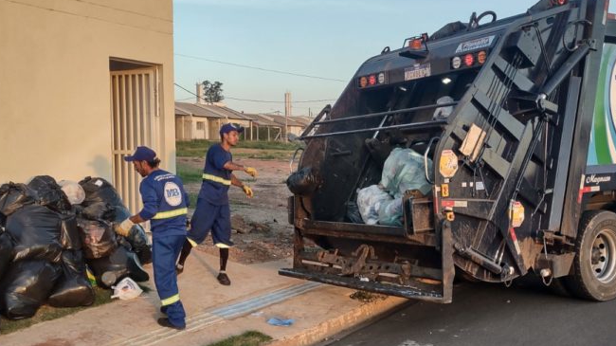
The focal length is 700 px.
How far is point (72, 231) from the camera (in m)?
6.289
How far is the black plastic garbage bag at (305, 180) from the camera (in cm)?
681.2
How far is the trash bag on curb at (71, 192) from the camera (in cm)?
692.6
